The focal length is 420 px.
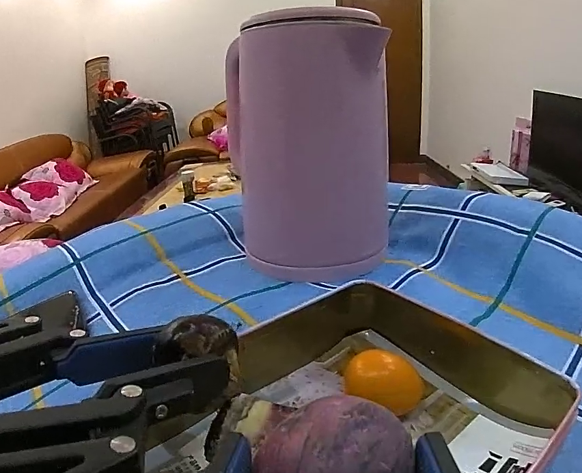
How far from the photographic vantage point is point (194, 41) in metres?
3.964

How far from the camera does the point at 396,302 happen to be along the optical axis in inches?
9.40

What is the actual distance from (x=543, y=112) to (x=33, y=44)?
3.883 meters

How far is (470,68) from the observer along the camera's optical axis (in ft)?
9.820

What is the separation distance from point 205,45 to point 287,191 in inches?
166.82

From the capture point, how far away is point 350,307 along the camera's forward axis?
25.7 cm

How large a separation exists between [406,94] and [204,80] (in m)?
2.068

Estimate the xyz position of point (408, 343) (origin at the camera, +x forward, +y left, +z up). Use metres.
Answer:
(0.241, -0.071, -0.063)

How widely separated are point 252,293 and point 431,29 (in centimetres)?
435.9

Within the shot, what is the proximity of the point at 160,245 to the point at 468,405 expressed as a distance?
1.047ft

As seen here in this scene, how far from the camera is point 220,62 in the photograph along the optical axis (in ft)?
13.291

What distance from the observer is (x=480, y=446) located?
0.570 feet

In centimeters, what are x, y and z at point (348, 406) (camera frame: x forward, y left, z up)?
(10.5, -1.5, -4.5)

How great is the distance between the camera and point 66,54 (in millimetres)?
3544

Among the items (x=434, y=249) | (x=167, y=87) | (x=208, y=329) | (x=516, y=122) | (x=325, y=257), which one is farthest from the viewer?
(x=167, y=87)

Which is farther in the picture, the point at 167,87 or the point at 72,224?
the point at 167,87

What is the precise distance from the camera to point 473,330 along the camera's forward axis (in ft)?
0.643

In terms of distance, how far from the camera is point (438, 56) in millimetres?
3682

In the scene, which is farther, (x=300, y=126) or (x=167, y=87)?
(x=167, y=87)

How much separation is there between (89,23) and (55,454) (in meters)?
4.985

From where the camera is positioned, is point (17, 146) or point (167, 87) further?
point (167, 87)

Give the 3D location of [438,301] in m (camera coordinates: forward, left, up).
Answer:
(0.309, -0.114, -0.048)

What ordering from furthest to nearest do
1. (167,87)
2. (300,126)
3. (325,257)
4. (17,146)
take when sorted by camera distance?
1. (167,87)
2. (17,146)
3. (325,257)
4. (300,126)
